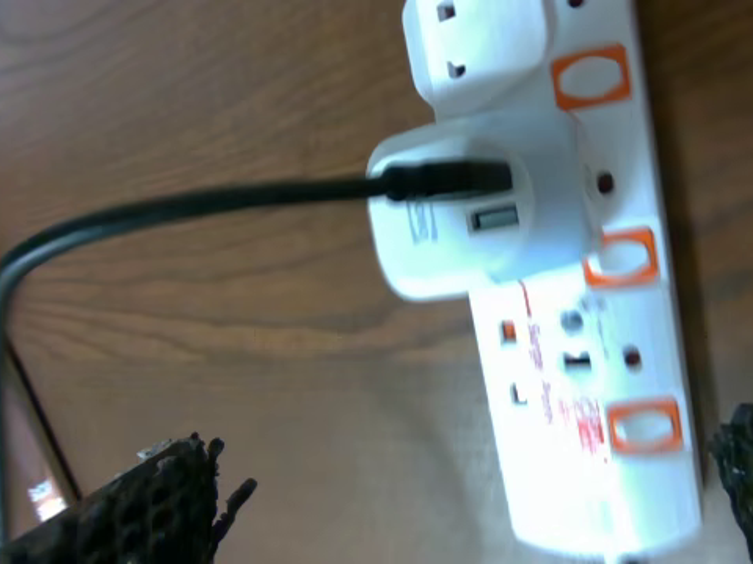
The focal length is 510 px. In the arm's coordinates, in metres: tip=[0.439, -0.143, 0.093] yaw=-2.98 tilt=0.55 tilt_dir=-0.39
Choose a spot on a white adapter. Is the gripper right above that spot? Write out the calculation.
White adapter: pixel (458, 245)
Spot straight below the gripper: (569, 351)
Offset right in the image ≈ -0.024 m
Offset up in the image ≈ 0.036 m
Image right, in the arm's axes = (cos(yaw), sin(yaw)) = (cos(-2.98), sin(-2.98)) = (-0.987, -0.161)
Image up, in the arm's axes = (-sin(yaw), cos(yaw)) = (0.161, -0.987)
Move = offset right * image right + offset up * image up = -0.024 * (-0.987, -0.161) + 0.036 * (0.161, -0.987) = (0.029, -0.032) m
Target = tip + move = (0.439, -0.143) + (0.029, -0.032) = (0.468, -0.175) m
Length of the move = sqrt(0.029^2 + (-0.032)^2) = 0.043 m
Lined up (within 0.02 m)? 0.043 >= 0.02, so no
